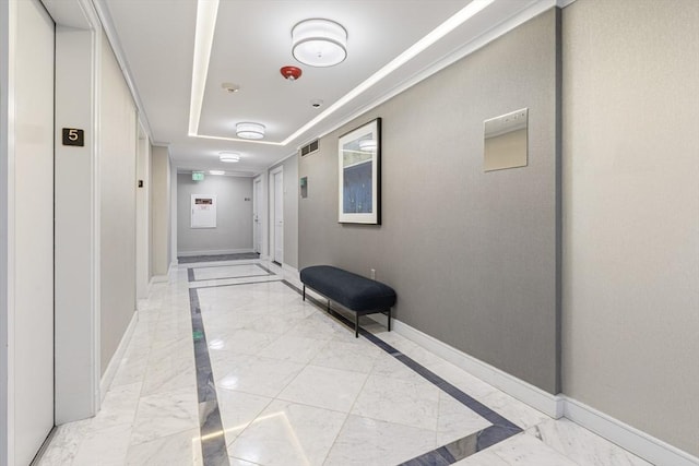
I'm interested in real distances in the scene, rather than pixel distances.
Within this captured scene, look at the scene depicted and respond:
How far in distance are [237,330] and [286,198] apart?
413 cm

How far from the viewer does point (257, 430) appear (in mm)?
1856

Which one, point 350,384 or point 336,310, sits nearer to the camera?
point 350,384

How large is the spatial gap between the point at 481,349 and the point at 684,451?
3.64 ft

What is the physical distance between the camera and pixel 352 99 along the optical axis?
378 centimetres

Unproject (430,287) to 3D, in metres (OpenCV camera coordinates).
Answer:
(0.73, 0.49, 3.00)

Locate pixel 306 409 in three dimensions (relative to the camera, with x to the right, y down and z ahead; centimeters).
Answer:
(-27, 109, 207)

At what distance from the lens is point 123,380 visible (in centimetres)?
242

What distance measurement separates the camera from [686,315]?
4.98 feet

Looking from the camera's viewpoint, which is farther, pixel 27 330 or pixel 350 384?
pixel 350 384

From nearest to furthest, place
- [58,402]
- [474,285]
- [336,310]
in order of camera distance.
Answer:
[58,402], [474,285], [336,310]

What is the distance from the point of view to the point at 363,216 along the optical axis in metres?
4.04

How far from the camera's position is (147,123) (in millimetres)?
4656

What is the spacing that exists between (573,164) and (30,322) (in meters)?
2.91

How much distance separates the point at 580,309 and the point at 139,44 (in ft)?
11.5

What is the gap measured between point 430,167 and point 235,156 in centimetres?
507

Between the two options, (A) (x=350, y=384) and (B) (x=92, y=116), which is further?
(A) (x=350, y=384)

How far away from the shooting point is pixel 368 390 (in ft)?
7.59

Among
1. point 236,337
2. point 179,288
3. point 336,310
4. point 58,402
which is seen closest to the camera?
point 58,402

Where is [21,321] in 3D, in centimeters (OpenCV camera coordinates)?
(-142, 38, 146)

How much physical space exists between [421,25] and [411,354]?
2.58 m

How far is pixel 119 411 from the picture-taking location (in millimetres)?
2023

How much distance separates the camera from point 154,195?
5.97 m
